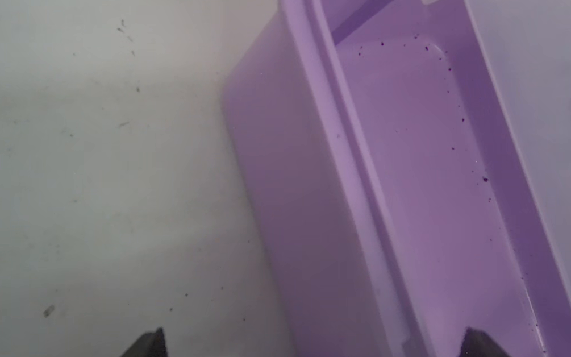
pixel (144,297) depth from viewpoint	12.6 centimetres
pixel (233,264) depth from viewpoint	14.0 centimetres
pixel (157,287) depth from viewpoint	12.8 centimetres
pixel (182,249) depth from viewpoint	13.2 centimetres
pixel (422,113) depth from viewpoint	19.5 centimetres
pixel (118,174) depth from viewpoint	12.5 centimetres
